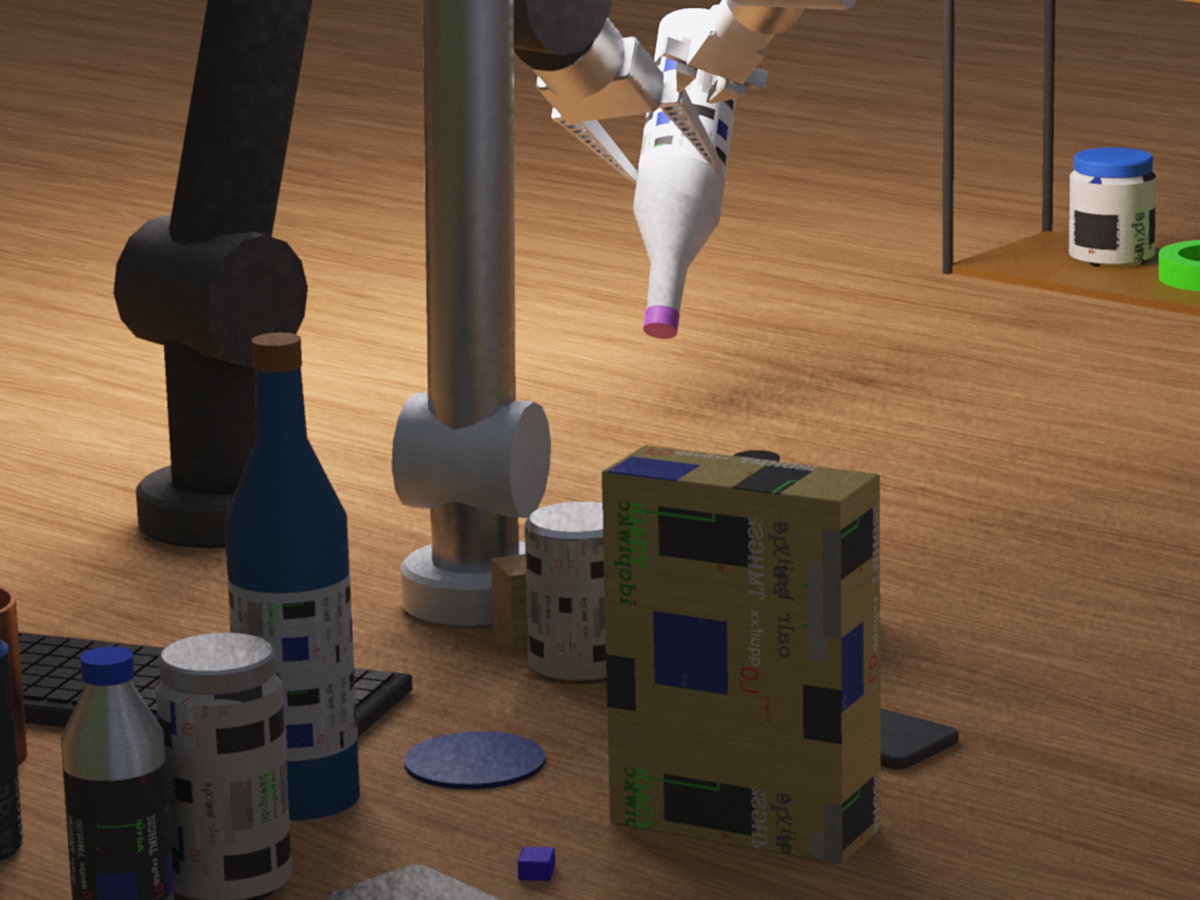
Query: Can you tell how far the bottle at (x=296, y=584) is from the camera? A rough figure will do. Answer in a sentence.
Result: The camera sees the bottle at (x=296, y=584) at a depth of 224 centimeters.
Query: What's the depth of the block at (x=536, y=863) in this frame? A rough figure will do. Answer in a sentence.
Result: The depth at the block at (x=536, y=863) is 218 centimeters.
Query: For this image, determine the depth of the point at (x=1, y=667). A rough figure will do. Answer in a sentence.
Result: The depth at the point at (x=1, y=667) is 220 centimeters.
